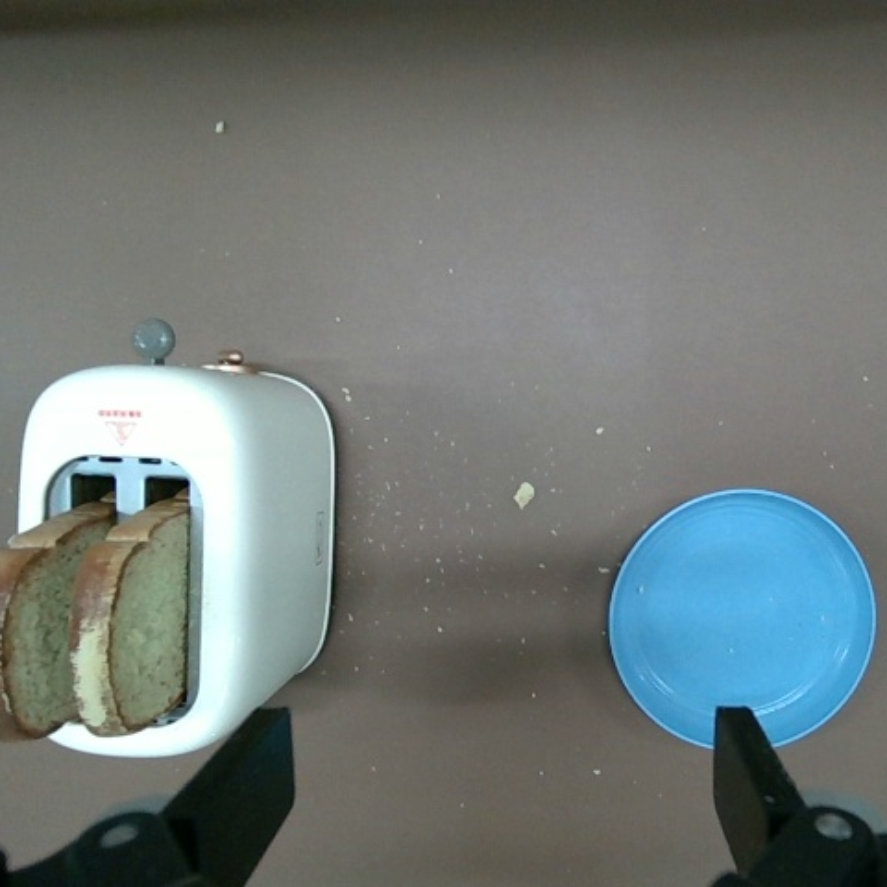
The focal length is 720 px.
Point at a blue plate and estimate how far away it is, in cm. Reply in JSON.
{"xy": [743, 592], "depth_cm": 54.4}
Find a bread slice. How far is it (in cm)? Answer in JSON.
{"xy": [17, 679], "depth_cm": 33.1}
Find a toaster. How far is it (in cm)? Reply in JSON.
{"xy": [226, 429], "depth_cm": 39.0}
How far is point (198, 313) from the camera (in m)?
0.544
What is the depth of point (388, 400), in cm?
54.5
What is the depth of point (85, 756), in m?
0.563
